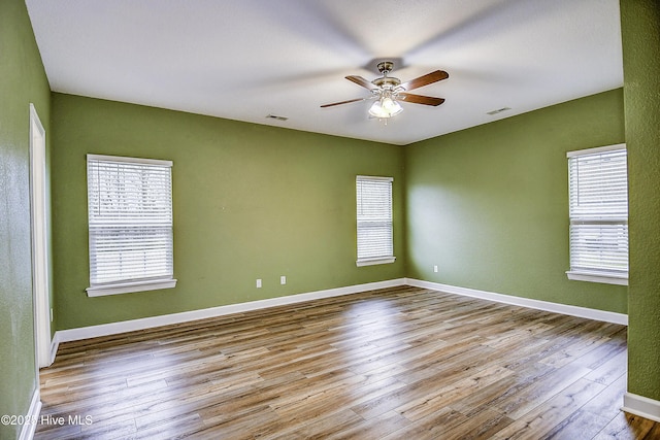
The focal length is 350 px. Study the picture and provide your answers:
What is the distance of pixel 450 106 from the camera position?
470cm

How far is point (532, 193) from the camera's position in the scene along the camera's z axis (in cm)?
504

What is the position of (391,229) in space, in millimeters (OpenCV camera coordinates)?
(1190, 180, 6867)

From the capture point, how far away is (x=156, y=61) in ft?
10.6

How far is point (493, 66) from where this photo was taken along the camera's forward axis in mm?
3459

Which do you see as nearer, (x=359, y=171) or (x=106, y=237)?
(x=106, y=237)

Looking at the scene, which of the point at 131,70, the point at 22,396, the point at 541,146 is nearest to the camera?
the point at 22,396

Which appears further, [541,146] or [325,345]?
[541,146]

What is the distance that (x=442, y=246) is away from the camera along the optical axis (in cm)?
632

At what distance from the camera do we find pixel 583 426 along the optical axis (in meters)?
2.21

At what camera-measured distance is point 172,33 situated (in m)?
2.77

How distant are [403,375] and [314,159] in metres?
3.85

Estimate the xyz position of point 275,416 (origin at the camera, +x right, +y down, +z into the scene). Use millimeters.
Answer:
(-364, 1324, 2379)

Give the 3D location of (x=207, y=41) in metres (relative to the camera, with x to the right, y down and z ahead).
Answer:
(-1.00, -1.46, 2.90)

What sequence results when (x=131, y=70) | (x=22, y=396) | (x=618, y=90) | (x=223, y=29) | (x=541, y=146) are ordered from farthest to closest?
(x=541, y=146) → (x=618, y=90) → (x=131, y=70) → (x=223, y=29) → (x=22, y=396)

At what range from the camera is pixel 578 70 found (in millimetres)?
3617

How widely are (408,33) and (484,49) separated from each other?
78 centimetres

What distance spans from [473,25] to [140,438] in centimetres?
367

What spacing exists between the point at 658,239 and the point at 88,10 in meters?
4.07

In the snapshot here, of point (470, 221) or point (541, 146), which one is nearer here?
point (541, 146)

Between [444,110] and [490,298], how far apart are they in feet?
9.78

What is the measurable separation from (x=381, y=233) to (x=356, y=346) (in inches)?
131

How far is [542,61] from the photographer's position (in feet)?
11.1
